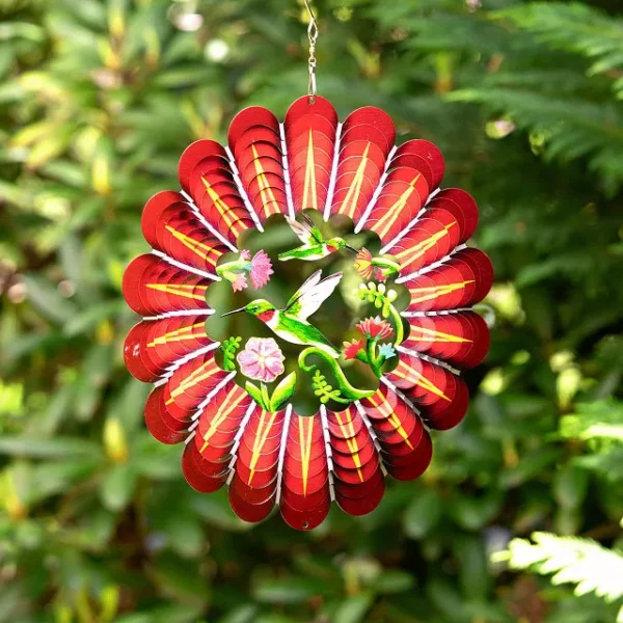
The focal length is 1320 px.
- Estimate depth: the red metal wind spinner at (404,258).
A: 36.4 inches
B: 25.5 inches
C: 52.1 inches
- A
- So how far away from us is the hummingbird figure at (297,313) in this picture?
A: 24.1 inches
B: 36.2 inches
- B
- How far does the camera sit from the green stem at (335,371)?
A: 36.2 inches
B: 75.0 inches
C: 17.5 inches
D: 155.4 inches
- A
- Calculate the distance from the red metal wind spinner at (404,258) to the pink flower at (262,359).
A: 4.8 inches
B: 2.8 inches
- A
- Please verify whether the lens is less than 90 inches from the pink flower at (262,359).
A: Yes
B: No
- A
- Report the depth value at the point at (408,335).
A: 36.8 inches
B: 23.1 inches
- A
